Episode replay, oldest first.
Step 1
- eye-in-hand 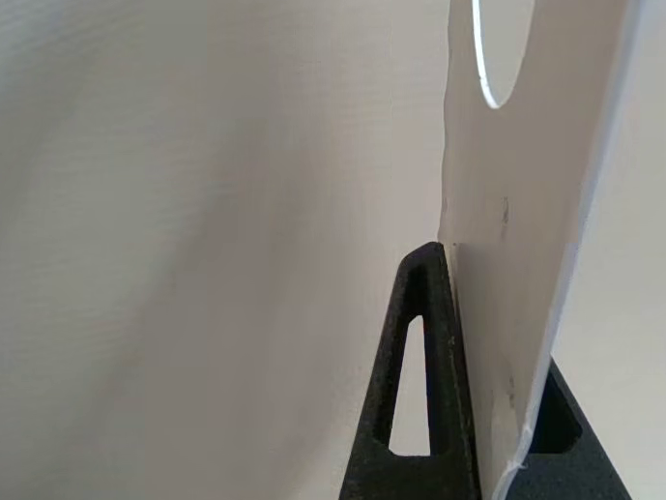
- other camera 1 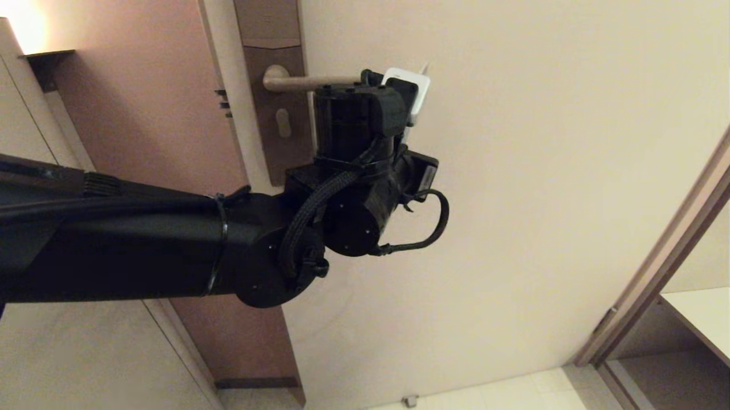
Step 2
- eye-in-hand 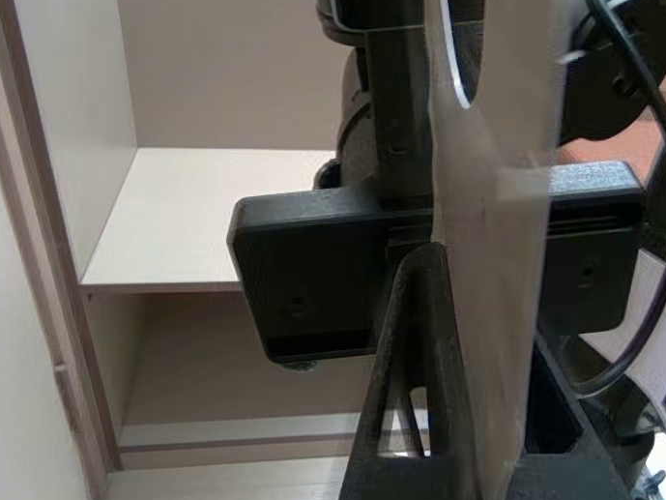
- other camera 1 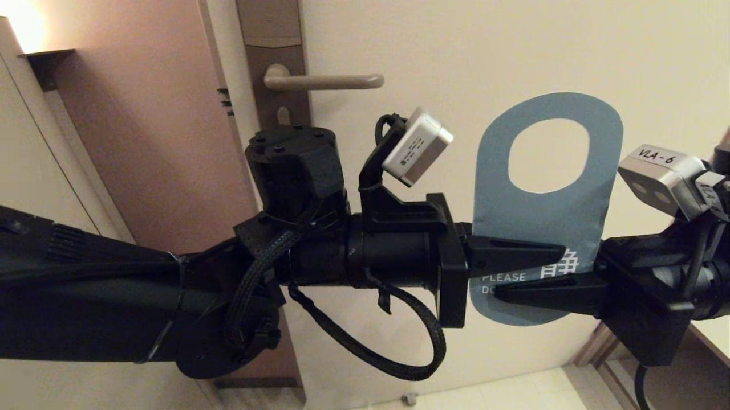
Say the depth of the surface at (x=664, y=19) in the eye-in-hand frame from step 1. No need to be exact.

The surface at (x=664, y=19) in the eye-in-hand frame from step 1 sits about 0.20 m away.

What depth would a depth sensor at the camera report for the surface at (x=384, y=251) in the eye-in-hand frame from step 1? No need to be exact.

0.21 m, roughly.

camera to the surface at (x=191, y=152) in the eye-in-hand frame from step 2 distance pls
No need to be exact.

Looks like 1.26 m.

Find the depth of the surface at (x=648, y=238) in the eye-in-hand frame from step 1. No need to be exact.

0.25 m or so.

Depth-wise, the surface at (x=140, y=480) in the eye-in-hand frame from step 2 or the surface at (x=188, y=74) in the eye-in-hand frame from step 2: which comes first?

The surface at (x=140, y=480) in the eye-in-hand frame from step 2, it seems.

